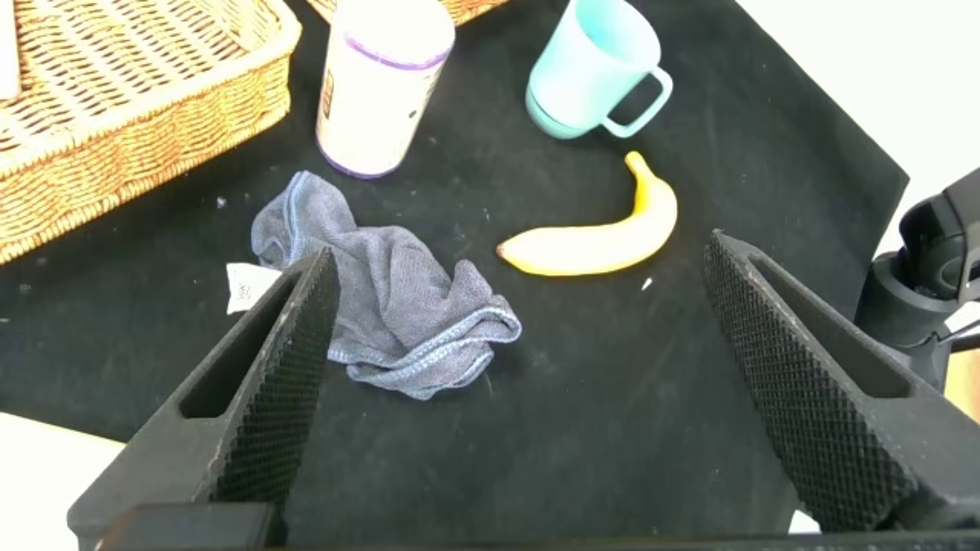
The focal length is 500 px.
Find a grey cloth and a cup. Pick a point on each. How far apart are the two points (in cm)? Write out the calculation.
Grey cloth: at (423, 320), depth ≈ 25.9 cm
Cup: at (601, 55), depth ≈ 34.5 cm
Difference across the image ≈ 21.1 cm
Depth difference = 34.5 − 25.9 = 8.6 cm
Distance = √(difference across the image² + depth difference²) = √(21.1² + 8.6²) = 22.8 cm
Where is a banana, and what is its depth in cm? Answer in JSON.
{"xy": [587, 250], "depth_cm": 35.8}
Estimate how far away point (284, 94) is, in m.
0.323
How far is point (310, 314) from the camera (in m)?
0.104
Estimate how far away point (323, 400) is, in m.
0.277
